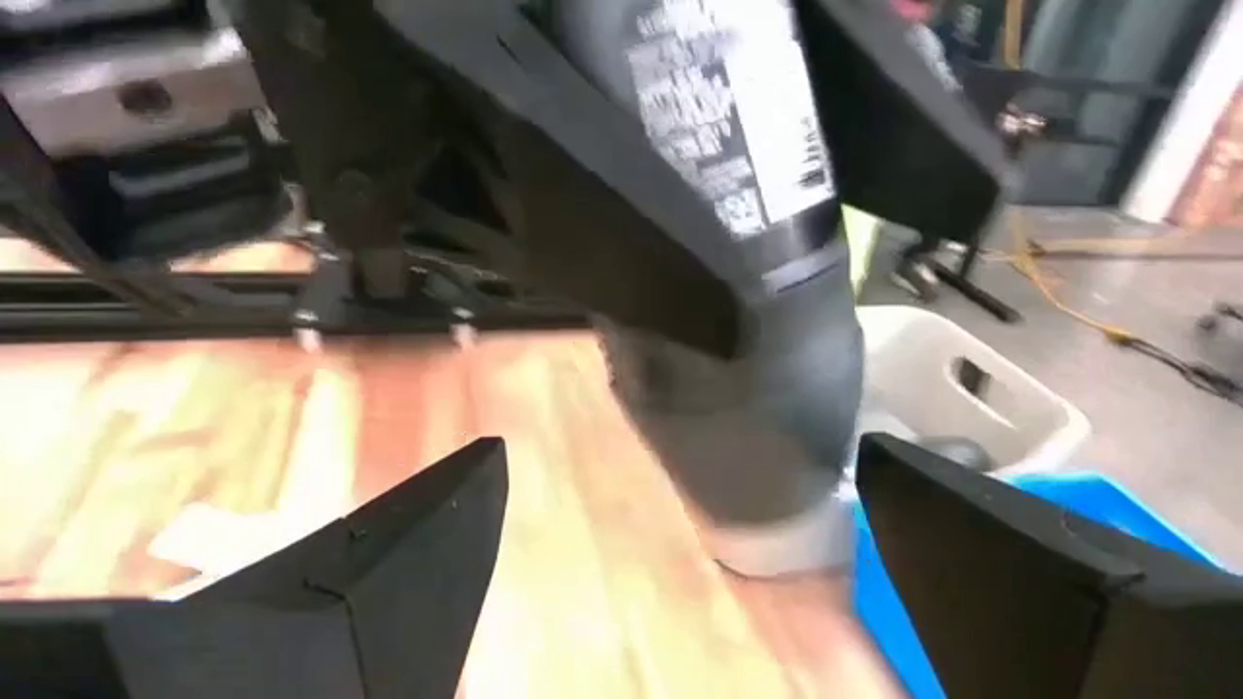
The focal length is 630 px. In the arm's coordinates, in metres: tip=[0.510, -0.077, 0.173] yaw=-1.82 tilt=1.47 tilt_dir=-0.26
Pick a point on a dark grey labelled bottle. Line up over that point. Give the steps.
Dark grey labelled bottle: at (723, 136)
Spot straight below the gripper: (694, 455)
Offset right in the picture ≈ -0.003 m
Offset up in the picture ≈ -0.001 m
Picture right, in the arm's axes = (cos(yaw), sin(yaw)) = (cos(-1.82), sin(-1.82)) = (-0.247, -0.969)
Picture up, in the arm's axes = (-sin(yaw), cos(yaw)) = (0.969, -0.247)
Move = offset right × picture right + offset up × picture up = -0.003 × (-0.247, -0.969) + (-0.001) × (0.969, -0.247) = (0.000, 0.003) m
Target = tip + move = (0.510, -0.077) + (0.000, 0.003) = (0.510, -0.074) m
Length of the move = √(0.000² + 0.003²) = 0.003 m
Lined up already (within 0.02 m)? 0.003 < 0.02, so yes
